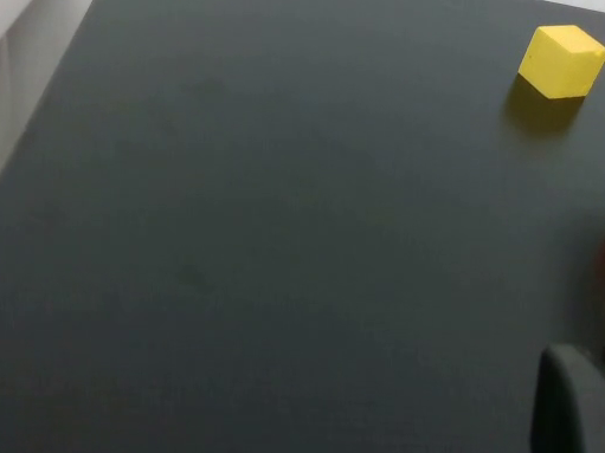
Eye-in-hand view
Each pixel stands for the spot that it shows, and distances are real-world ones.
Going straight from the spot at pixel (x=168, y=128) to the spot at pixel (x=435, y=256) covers 15.0cm.
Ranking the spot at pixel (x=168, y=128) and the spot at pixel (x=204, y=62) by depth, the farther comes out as the spot at pixel (x=204, y=62).
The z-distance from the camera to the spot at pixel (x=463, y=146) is 41.4cm.
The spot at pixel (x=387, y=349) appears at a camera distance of 28.5cm.
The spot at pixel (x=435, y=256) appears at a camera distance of 33.4cm.
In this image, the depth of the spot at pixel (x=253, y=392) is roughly 25.8cm.
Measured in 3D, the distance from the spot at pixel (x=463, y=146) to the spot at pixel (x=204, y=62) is 16.1cm.
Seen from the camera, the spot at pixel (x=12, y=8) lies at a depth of 49.8cm.
